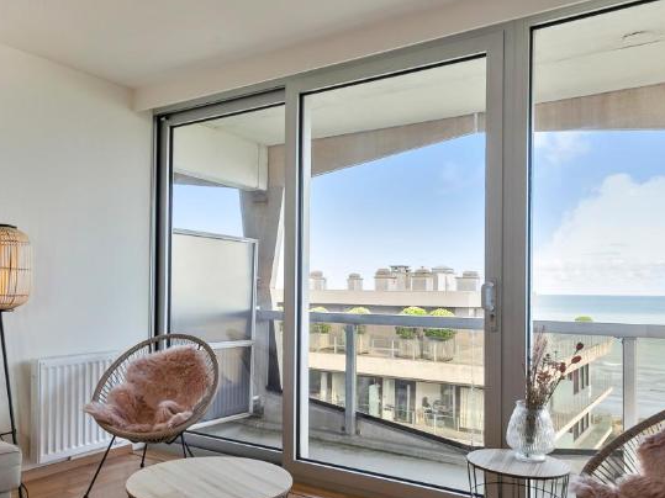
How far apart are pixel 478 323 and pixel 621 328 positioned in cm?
60

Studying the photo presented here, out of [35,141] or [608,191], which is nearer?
[608,191]

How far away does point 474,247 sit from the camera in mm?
3147

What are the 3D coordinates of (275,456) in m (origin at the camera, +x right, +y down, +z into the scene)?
(-0.35, 1.27, 3.71)

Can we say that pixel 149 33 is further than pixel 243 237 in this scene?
No

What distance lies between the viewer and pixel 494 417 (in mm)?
2941

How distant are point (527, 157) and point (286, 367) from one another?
170cm

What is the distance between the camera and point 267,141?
3967 mm

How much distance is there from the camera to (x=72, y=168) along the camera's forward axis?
378 centimetres

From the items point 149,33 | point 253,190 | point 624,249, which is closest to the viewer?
point 624,249

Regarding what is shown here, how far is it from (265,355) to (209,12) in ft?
6.53

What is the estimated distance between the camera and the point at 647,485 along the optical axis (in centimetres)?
222

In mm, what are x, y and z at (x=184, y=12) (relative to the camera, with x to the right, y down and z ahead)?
(-748, -1171, 3134)

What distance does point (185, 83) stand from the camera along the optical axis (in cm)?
404

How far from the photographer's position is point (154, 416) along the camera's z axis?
10.5 ft

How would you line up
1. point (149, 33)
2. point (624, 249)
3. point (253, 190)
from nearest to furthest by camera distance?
point (624, 249) → point (149, 33) → point (253, 190)

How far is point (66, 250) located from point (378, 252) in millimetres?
1907

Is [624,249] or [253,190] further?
[253,190]

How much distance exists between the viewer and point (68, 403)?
140 inches

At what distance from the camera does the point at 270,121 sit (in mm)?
3951

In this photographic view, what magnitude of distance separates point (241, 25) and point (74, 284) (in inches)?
72.5

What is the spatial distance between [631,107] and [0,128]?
3171 millimetres

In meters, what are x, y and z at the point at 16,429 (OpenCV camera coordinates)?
(-1.83, 1.04, 3.36)
